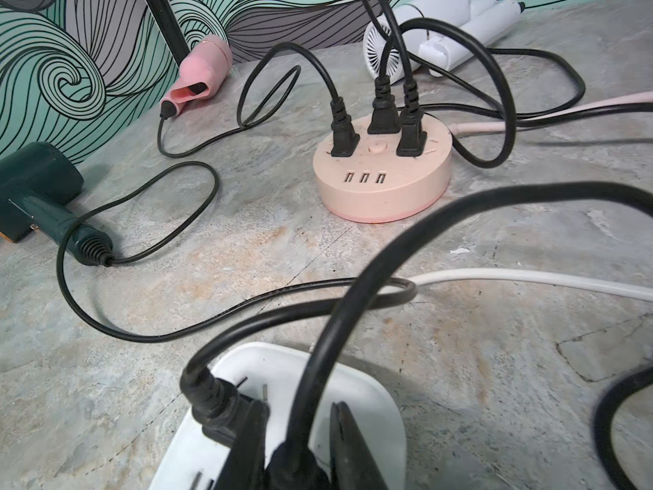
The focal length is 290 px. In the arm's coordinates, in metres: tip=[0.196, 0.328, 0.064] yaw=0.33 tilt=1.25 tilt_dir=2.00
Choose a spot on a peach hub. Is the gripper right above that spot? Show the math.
Peach hub: at (381, 193)
Going straight down, the gripper lands at: (331, 462)
Error right in the picture ≈ 0.051 m
Error up in the picture ≈ 0.140 m
Picture right, in the arm's axes = (cos(yaw), sin(yaw)) = (cos(0.33), sin(0.33)) = (0.946, 0.324)
Picture up, in the arm's axes = (-sin(yaw), cos(yaw)) = (-0.324, 0.946)
Move = error right × picture right + error up × picture up = 0.051 × (0.946, 0.324) + 0.140 × (-0.324, 0.946) = (0.003, 0.149) m
New position = tip + move = (0.196, 0.328) + (0.003, 0.149) = (0.199, 0.477) m
Distance to move = √(0.003² + 0.149²) = 0.149 m
Lined up (within 0.02 m)? 0.149 ≥ 0.02, so no
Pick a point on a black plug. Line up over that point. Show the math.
Black plug: at (288, 473)
Going straight down, the gripper lands at: (331, 462)
Error right in the picture ≈ 0.005 m (measured parallel to the ground, though from here the point appears left of the landing spot)
Error up in the picture ≈ -0.017 m
Picture right, in the arm's axes = (cos(yaw), sin(yaw)) = (cos(0.33), sin(0.33)) = (0.946, 0.324)
Picture up, in the arm's axes = (-sin(yaw), cos(yaw)) = (-0.324, 0.946)
Move = error right × picture right + error up × picture up = 0.005 × (0.946, 0.324) + (-0.017) × (-0.324, 0.946) = (0.010, -0.014) m
New position = tip + move = (0.196, 0.328) + (0.010, -0.014) = (0.206, 0.314) m
Distance to move = √(0.010² + (-0.014)²) = 0.017 m
Lined up to begin with (within 0.02 m)? 0.017 < 0.02, so yes
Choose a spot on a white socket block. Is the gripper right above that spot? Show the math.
White socket block: at (377, 392)
Going straight down, the gripper lands at: (331, 462)
Error right in the picture ≈ 0.026 m
Error up in the picture ≈ 0.017 m
Picture right, in the arm's axes = (cos(yaw), sin(yaw)) = (cos(0.33), sin(0.33)) = (0.946, 0.324)
Picture up, in the arm's axes = (-sin(yaw), cos(yaw)) = (-0.324, 0.946)
Move = error right × picture right + error up × picture up = 0.026 × (0.946, 0.324) + 0.017 × (-0.324, 0.946) = (0.019, 0.025) m
New position = tip + move = (0.196, 0.328) + (0.019, 0.025) = (0.215, 0.353) m
Distance to move = √(0.019² + 0.025²) = 0.031 m
Lined up (within 0.02 m)? 0.031 ≥ 0.02, so no
